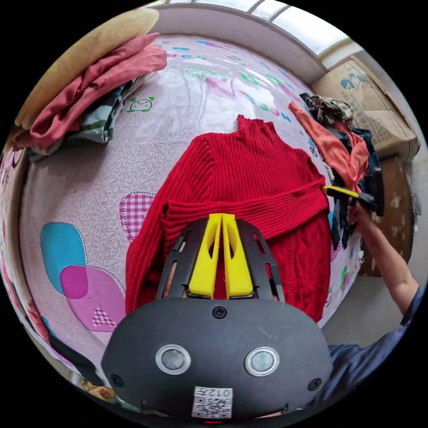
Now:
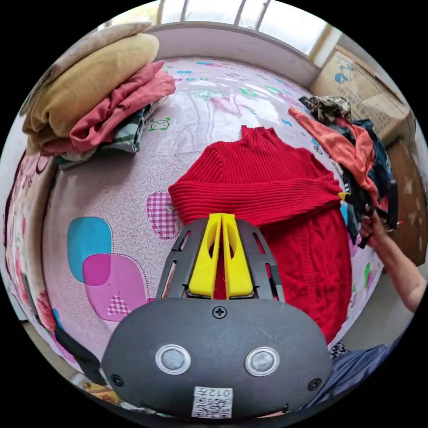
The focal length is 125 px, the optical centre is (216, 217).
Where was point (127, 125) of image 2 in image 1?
[99, 108]
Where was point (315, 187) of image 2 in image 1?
[308, 194]
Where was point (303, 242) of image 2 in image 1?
[289, 252]
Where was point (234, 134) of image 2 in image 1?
[229, 123]
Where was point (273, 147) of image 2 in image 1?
[270, 145]
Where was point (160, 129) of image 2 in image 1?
[141, 111]
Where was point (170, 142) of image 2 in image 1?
[151, 128]
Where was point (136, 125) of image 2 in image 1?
[110, 107]
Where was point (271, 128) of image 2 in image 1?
[271, 123]
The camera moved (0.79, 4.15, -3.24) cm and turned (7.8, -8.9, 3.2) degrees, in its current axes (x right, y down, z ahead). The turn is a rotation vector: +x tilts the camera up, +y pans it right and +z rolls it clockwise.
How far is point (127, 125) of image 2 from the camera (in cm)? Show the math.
Match in image 1: (99, 108)
Lens distortion: too large to triangulate
Estimated depth ≈ 17.1 cm
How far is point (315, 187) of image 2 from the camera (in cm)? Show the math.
Match in image 1: (308, 194)
Lens distortion: too large to triangulate
Estimated depth ≈ 27.0 cm
